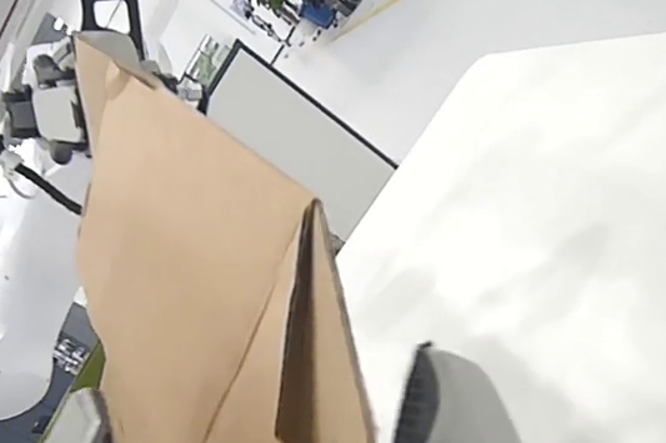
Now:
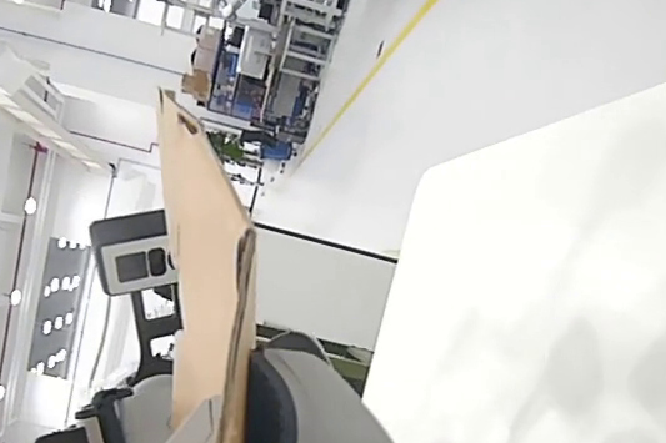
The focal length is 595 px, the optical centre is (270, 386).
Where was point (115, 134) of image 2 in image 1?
out of view
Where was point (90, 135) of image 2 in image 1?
out of view
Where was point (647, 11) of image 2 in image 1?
out of view
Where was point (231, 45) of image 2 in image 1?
out of view
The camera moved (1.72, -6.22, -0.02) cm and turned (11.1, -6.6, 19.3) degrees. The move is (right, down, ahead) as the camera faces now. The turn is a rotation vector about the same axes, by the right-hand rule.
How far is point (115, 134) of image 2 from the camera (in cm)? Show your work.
Match in image 1: out of view, so can't triangulate
Depth ≈ 639.9 cm
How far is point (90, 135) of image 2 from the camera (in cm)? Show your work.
Match in image 1: out of view, so can't triangulate
Depth ≈ 656.3 cm
